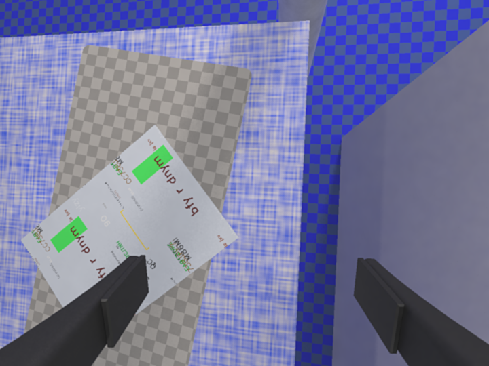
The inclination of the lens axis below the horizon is 81 deg.
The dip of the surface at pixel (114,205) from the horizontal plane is 0 deg.
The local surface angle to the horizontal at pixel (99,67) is 0 deg.
